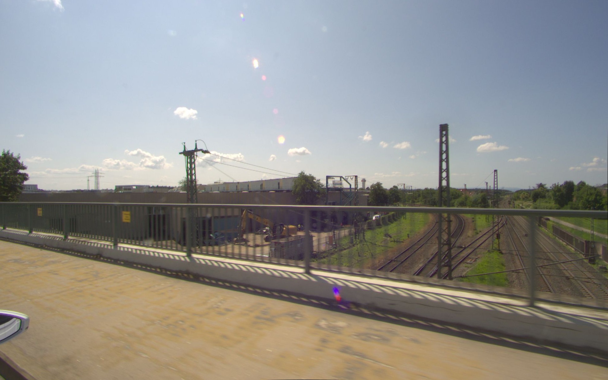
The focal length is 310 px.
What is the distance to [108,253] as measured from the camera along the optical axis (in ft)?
21.6

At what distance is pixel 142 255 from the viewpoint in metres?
5.94

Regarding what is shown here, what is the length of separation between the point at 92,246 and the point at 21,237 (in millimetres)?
4382

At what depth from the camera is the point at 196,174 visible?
24.1m

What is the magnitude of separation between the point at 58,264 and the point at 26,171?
48493 millimetres

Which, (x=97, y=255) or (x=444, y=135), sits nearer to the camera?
(x=97, y=255)

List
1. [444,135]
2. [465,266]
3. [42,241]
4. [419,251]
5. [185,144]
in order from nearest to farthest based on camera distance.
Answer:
[42,241], [444,135], [185,144], [465,266], [419,251]

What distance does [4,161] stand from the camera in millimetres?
39287

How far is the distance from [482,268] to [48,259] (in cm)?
4293

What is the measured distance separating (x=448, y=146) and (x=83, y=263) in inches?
607

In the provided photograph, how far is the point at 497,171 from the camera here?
49690mm

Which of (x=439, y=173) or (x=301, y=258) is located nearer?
(x=439, y=173)

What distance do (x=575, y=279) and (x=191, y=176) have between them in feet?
136

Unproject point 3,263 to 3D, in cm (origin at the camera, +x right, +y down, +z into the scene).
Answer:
(-613, 132, 633)

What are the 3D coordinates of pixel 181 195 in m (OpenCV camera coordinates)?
(-27.12, -0.15, 68.42)

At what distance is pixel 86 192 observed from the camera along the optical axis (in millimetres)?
59458

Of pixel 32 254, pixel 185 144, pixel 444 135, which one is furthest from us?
pixel 185 144

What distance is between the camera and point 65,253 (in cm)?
720

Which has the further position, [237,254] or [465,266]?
[237,254]

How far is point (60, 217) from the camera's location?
27.7ft

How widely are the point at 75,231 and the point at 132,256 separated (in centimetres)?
295

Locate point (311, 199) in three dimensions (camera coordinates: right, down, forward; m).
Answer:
(1.72, 0.92, 78.28)

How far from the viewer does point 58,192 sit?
56715mm
